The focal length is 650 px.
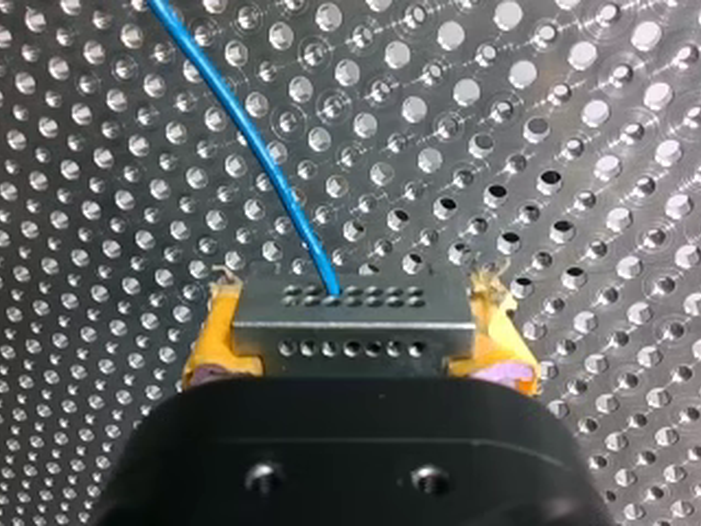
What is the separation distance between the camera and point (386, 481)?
3.05 inches

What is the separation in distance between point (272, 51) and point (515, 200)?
10.7 centimetres

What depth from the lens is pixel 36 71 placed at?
0.280m

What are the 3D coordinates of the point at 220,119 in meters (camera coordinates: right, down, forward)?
(-0.053, -0.059, 0.269)

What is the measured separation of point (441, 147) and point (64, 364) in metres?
0.241

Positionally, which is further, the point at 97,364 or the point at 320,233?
the point at 97,364

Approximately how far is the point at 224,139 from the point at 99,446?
0.214 metres

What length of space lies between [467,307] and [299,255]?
0.548ft

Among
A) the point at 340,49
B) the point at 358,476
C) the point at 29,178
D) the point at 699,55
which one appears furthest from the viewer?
the point at 29,178

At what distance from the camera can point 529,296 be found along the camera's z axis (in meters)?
0.264

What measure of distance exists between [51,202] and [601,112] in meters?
0.242

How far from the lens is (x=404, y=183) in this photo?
0.257m

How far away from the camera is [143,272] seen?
314 millimetres

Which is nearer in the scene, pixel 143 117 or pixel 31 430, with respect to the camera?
pixel 143 117

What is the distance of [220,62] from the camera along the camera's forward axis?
255 millimetres

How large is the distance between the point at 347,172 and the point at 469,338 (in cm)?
15.0

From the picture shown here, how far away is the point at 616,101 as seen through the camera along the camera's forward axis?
223 millimetres

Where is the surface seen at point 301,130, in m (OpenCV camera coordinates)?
(-0.019, -0.052, 0.259)

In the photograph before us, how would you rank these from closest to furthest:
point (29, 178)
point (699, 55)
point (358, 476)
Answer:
point (358, 476) → point (699, 55) → point (29, 178)

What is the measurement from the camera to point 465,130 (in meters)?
0.241

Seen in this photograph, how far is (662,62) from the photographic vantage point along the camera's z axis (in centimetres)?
21.4

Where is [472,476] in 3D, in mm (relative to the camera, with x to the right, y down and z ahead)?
(15, 25, 78)
